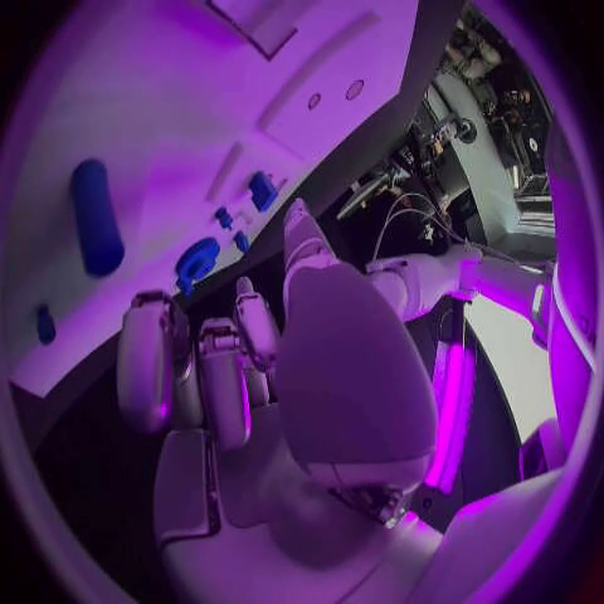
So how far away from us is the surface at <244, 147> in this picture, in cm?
10.6cm
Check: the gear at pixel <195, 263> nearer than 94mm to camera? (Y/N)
N
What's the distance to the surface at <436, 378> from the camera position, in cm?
41.2cm
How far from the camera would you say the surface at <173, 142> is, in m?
0.062m
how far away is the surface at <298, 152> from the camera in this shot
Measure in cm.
15.8cm
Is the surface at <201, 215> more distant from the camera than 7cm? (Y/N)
Y
